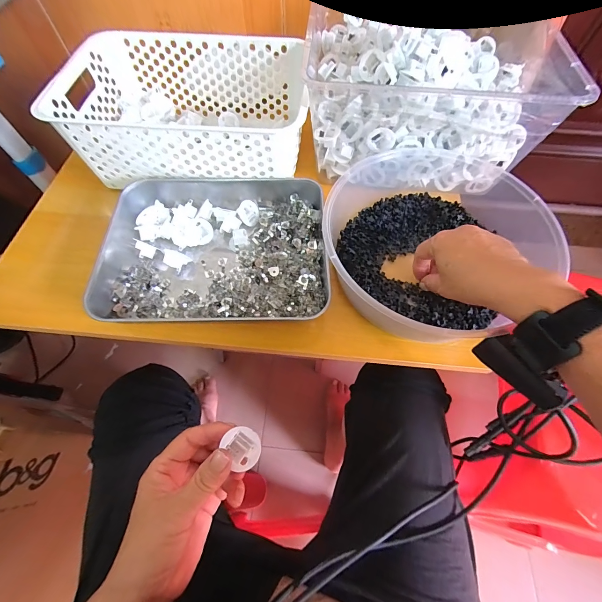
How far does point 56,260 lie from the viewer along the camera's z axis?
18.43 inches

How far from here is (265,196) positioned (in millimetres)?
417

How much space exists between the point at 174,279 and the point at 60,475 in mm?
365

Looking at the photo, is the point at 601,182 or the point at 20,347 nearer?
the point at 20,347

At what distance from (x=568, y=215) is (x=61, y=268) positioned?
5.006 ft

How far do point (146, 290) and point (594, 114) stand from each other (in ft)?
4.145

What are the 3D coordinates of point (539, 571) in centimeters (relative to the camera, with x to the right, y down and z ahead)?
(49.1, 55.6, 62.2)

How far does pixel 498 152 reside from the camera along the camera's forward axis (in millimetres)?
382

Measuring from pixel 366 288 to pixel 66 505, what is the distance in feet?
1.880

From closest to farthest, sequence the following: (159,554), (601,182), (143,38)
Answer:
(159,554) → (143,38) → (601,182)

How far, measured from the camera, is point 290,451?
29.26 inches

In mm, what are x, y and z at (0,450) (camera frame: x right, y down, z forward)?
(-354, 176, 356)

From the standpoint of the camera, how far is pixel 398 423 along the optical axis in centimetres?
36.4

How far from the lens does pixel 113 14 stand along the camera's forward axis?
54.9 cm

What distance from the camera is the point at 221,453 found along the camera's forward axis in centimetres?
23.0

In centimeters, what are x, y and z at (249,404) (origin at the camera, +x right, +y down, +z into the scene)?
(-13.7, 27.4, 80.0)

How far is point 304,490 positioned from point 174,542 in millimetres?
566

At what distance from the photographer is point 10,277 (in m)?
0.407

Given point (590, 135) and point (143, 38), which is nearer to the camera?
point (143, 38)

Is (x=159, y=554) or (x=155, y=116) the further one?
(x=155, y=116)

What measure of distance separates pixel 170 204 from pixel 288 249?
179mm

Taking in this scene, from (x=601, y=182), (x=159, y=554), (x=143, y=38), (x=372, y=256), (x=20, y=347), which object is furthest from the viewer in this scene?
(x=601, y=182)

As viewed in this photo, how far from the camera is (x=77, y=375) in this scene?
82.1 cm
